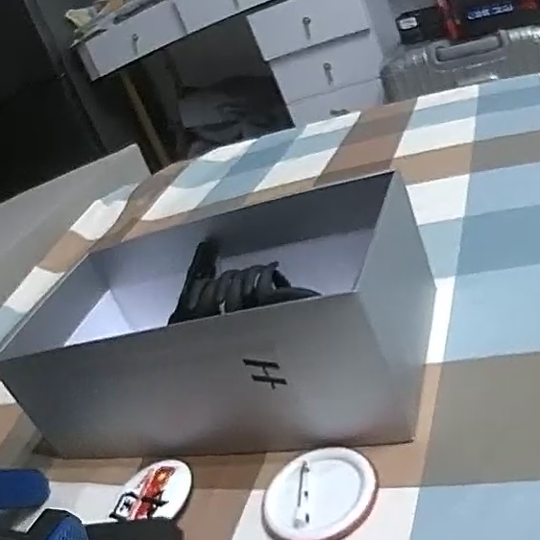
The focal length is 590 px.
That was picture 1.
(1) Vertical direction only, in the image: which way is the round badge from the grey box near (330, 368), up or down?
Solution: Down.
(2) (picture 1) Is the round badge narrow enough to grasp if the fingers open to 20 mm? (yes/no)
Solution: No.
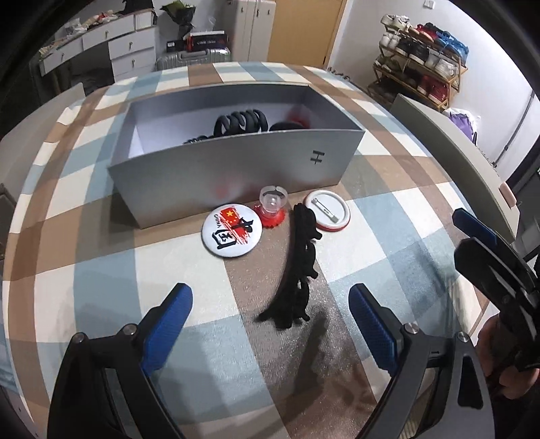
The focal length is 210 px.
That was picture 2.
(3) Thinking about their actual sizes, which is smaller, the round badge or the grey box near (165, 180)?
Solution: The round badge.
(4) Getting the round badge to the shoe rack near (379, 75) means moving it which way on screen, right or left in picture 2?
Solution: Right.
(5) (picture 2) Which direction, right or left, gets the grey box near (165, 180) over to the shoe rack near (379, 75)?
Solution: Right.
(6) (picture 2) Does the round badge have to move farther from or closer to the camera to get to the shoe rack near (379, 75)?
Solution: Farther.
